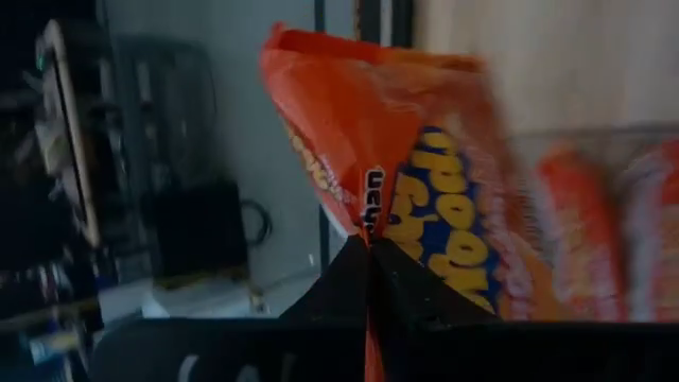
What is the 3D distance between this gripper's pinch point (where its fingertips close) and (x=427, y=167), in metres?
0.035

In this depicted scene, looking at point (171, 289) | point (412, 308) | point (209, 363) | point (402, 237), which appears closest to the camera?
point (209, 363)

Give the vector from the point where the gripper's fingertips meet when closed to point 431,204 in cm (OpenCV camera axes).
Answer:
(2.0, -1.6, 0.5)

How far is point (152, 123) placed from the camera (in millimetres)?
2358

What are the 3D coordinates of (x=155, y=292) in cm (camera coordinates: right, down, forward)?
(-112.3, 59.1, 205.4)

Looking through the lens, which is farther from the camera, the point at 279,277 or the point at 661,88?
the point at 279,277

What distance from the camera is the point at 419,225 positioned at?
0.111 m

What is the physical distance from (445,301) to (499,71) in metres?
0.296

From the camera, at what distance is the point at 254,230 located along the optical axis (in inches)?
89.92

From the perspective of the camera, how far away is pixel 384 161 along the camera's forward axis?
0.110 m

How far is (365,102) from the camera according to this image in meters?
0.114

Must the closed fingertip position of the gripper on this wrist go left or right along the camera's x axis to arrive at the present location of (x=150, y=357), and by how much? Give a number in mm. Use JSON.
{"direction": "left", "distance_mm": 30}

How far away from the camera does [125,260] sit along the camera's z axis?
2.150 meters

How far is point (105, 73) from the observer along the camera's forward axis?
7.110ft

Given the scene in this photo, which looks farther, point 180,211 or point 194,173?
point 194,173

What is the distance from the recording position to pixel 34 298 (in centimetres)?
212.3

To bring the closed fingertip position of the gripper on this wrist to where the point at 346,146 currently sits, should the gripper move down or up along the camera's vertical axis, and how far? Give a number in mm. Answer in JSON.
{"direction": "up", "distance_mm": 34}

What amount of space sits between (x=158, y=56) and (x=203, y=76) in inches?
12.22

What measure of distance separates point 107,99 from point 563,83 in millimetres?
2591

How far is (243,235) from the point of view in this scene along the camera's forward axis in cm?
231.7

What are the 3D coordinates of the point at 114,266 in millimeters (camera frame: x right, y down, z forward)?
(-1448, 462, 2163)

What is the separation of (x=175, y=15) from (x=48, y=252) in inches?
74.45

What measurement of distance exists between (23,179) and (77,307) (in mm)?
876

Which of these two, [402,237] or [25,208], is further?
[25,208]

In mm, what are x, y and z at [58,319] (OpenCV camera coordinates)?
(-1801, 800, 2161)

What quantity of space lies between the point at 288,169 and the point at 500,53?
1.679 meters

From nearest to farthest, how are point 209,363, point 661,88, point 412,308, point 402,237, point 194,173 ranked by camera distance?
1. point 209,363
2. point 412,308
3. point 402,237
4. point 661,88
5. point 194,173
